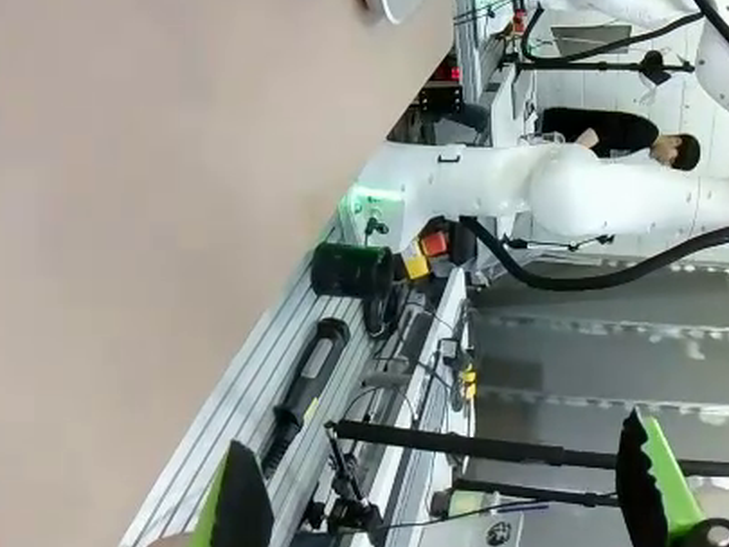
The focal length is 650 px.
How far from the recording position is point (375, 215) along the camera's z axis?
1.043 m

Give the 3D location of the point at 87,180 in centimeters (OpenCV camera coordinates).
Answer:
(-14.8, -4.9, 32.3)

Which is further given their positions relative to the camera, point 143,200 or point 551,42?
point 551,42

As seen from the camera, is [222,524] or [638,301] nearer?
[222,524]

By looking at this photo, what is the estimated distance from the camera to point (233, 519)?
0.378ft

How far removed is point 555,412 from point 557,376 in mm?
313

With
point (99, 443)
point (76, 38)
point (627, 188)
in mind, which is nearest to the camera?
point (76, 38)

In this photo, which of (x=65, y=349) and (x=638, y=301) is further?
(x=638, y=301)

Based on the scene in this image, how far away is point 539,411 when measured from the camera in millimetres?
3618

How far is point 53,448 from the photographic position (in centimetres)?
30.6

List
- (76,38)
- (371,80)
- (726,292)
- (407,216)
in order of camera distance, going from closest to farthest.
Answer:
(76,38)
(371,80)
(407,216)
(726,292)

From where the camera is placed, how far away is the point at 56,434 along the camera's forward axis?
30.9cm

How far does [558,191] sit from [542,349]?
3.307 m

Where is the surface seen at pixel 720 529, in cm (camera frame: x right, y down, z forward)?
(5.8, 4.2, 8.9)

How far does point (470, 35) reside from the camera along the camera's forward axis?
202.4 cm

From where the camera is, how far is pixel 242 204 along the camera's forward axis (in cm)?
47.5

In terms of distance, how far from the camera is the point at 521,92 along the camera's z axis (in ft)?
8.787

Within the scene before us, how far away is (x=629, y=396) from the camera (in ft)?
11.647

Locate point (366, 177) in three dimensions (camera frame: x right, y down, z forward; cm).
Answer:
(0.2, -15.4, 103.1)

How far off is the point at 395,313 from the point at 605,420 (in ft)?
8.812

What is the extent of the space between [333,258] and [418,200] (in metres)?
0.169

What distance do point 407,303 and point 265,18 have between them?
2.814 ft

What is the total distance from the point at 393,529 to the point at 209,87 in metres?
0.845
